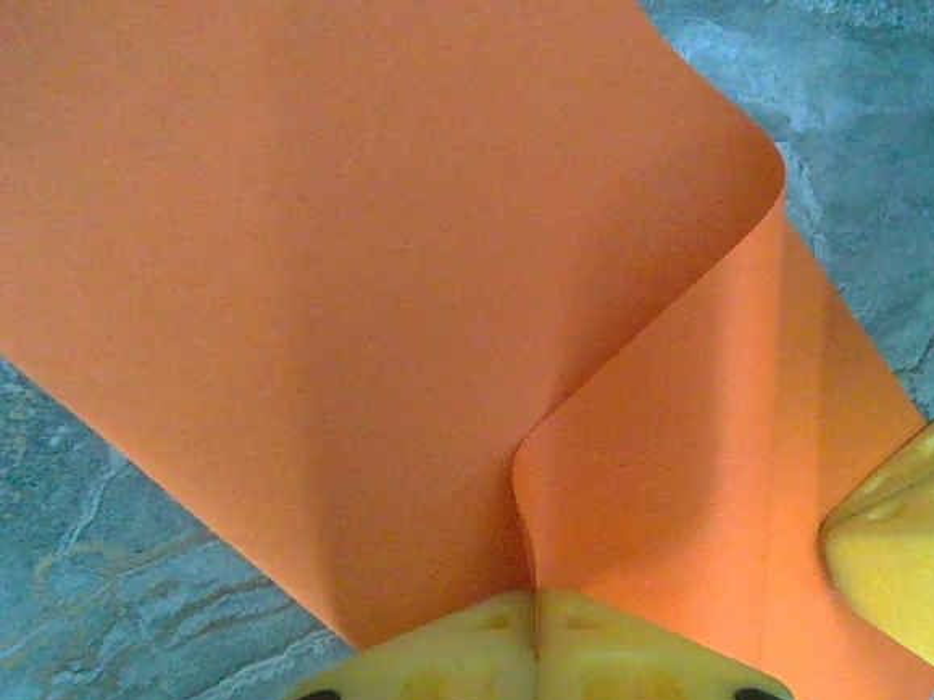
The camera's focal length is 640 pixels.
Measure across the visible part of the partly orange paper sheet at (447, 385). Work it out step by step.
Actual size: about 13.6 cm
Endpoints: (41, 385), (896, 385)
Size in pixels = 896 - 41 = 855 px
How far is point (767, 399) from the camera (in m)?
0.109
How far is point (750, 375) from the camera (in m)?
0.107
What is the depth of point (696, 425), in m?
0.102
